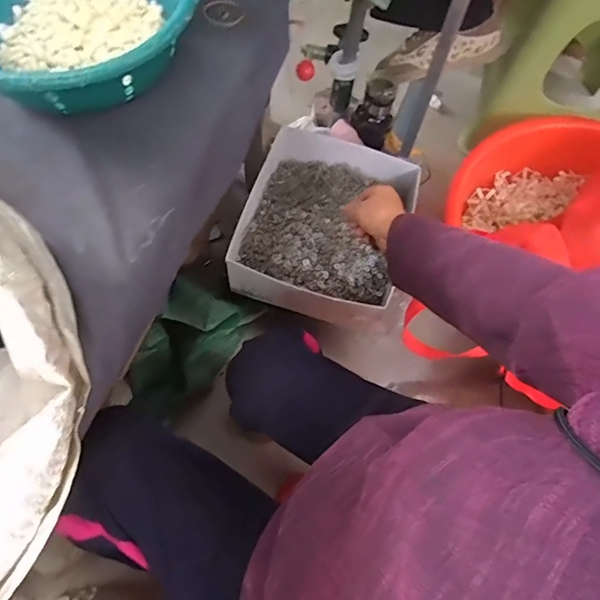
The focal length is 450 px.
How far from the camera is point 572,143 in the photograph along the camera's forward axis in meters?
0.984

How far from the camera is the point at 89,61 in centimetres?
48.7

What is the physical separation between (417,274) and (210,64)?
1.092ft

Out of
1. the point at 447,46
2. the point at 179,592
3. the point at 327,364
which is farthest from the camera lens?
the point at 447,46

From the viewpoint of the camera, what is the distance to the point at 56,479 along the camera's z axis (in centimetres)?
28.3

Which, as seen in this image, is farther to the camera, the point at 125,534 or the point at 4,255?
the point at 125,534

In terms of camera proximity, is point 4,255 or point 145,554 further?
point 145,554

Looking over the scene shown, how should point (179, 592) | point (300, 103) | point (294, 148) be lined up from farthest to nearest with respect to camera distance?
1. point (300, 103)
2. point (294, 148)
3. point (179, 592)

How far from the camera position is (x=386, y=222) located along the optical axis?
0.546 meters

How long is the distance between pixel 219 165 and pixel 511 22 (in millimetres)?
933

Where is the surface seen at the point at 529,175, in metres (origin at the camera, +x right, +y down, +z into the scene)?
(0.528, -0.286, 1.041)

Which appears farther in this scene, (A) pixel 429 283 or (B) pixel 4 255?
(A) pixel 429 283

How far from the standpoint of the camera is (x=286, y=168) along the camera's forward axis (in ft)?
2.916

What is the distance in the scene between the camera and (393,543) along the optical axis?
0.242 m

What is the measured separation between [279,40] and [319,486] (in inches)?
20.64

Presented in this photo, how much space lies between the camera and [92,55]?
485mm

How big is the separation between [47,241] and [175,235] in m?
0.119

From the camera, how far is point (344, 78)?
0.897 meters

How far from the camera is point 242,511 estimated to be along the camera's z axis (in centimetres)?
48.0

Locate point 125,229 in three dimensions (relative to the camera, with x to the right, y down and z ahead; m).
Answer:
(-0.162, -0.065, 0.421)

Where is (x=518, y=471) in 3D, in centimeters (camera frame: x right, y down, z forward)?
(11.1, 8.7, 22.8)

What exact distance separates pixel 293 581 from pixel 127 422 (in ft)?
0.757

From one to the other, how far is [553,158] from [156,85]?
3.056ft
